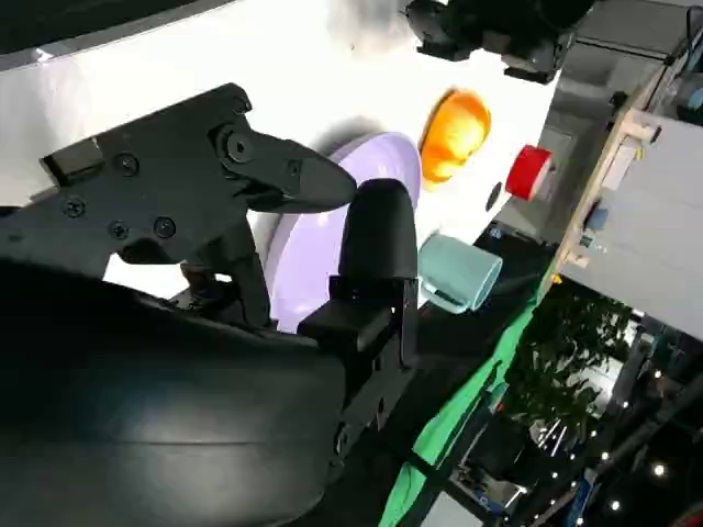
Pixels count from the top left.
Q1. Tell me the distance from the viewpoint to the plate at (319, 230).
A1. 34.5 centimeters.

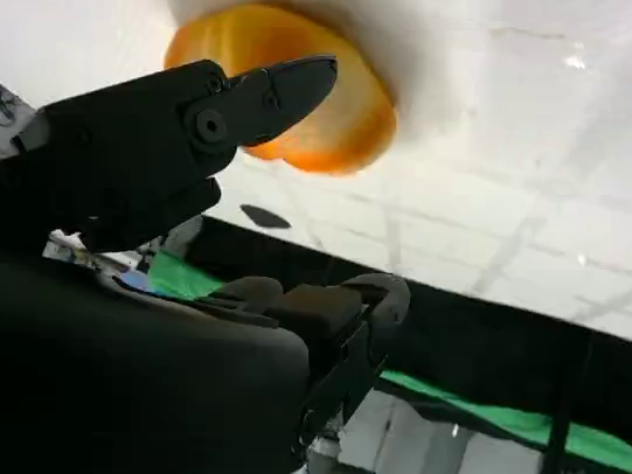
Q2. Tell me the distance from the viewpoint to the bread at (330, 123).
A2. 17.8 centimeters.

